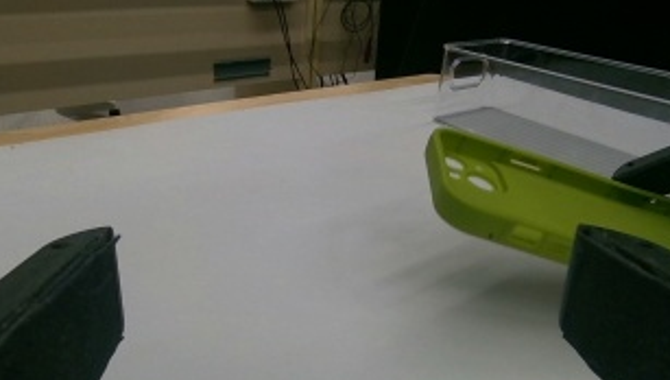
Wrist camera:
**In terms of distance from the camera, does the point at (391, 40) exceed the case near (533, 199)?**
Yes.

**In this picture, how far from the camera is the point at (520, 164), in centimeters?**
25.1 centimeters.

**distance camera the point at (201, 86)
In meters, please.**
1.545 meters.

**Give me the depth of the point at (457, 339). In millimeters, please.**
216 millimeters.

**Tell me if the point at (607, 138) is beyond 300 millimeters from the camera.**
Yes.

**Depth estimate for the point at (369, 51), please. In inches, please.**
74.5 inches.

